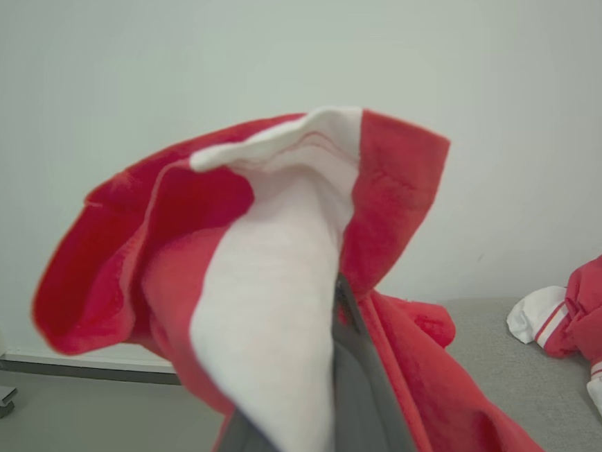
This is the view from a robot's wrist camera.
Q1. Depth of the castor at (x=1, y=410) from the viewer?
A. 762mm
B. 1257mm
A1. A

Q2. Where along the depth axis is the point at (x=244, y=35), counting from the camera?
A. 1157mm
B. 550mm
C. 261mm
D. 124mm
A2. B

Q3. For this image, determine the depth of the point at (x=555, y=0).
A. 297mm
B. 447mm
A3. B

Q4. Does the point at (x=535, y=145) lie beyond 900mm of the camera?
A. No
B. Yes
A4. A

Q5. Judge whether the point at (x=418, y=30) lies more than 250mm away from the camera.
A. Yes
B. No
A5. A

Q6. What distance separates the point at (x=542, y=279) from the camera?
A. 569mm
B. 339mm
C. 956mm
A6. A

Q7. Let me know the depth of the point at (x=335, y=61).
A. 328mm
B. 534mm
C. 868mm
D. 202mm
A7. B

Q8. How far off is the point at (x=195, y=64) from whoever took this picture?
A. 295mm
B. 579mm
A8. B

